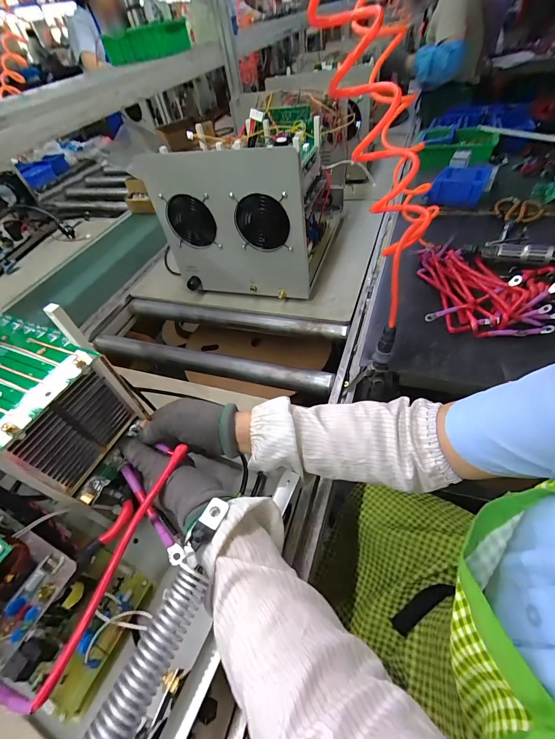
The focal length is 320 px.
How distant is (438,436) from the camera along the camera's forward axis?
0.343 m

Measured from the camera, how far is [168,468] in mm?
361

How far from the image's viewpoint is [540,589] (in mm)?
219

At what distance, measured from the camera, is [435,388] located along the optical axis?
23.05 inches

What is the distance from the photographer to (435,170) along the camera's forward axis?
1.087 meters

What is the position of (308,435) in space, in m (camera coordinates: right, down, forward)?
(0.037, 0.077, 0.380)

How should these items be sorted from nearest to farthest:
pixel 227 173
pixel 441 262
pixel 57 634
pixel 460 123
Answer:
pixel 57 634 → pixel 227 173 → pixel 441 262 → pixel 460 123

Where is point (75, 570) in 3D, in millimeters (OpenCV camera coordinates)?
(-190, 189, 305)

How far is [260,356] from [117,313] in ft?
1.327

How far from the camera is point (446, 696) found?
35.2 cm

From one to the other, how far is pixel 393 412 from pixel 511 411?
115 millimetres

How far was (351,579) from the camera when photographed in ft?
1.857

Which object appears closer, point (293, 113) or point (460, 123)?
point (293, 113)

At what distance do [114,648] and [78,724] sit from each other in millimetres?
64

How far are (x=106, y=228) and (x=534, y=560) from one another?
4.572 ft

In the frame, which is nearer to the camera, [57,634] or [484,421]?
[484,421]

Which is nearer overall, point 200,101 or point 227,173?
point 227,173

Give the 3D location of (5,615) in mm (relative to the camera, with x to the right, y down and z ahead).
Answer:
(-234, 212, 279)

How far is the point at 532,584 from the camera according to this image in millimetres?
226

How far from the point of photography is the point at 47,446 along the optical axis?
0.338m

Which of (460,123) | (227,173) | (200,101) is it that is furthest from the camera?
(200,101)

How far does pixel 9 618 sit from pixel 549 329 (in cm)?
81.3

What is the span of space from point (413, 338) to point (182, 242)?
53.5cm
